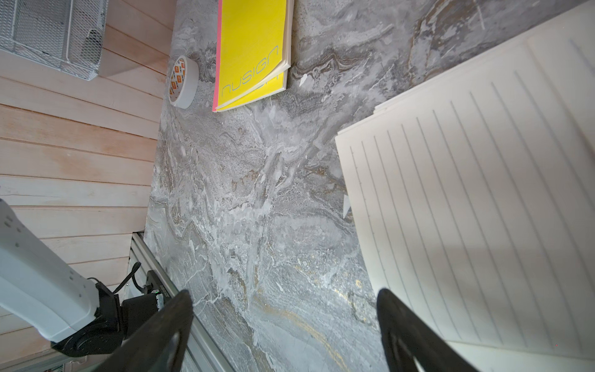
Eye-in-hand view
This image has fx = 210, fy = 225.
After a 10 centimeters push forward along its pointing axis, is the end effector still shy of the yellow notebook @ (255, 24)? Format: JSON -> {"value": true}
which way to nudge the arm for the tape roll @ (184, 71), left or right
Format: JSON -> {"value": "left"}
What's the distance from the claw tips to the ruled page @ (468, 166) (cm)? Format: JSON -> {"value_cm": 11.7}
How far must the arm move sideways so the gripper is aligned with the yellow notebook @ (255, 24) (cm)? Format: JSON Positive means right. -> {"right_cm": -4.1}
How far ahead of the fingertips, along the gripper's axis, is the tape roll @ (184, 71) (cm)? Format: JSON -> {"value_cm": 38.5}
